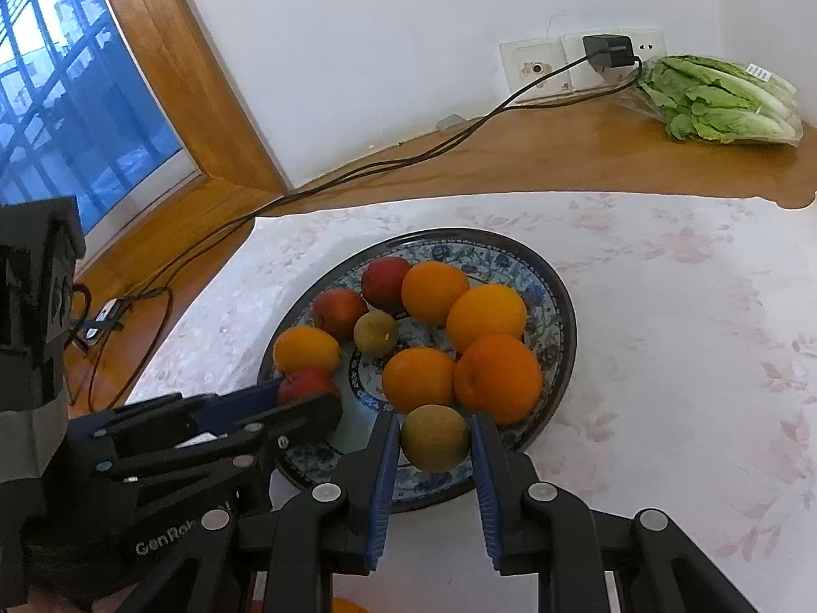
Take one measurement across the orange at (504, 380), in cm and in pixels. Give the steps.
Physical span ≈ 3.4 cm
Endpoints: (462, 356), (537, 399)
Span in pixels = √((537 - 462)² + (399 - 356)²) = 86 px
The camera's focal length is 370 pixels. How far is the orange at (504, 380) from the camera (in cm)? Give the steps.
Distance = focal length · physical span / span in pixels = 370 · 3.4 / 86 = 14.6 cm
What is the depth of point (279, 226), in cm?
38.4
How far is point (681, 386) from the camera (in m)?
0.141
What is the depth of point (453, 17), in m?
0.339
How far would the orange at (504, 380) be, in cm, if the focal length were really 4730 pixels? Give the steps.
Distance = focal length · physical span / span in pixels = 4730 · 3.4 / 86 = 187.0 cm
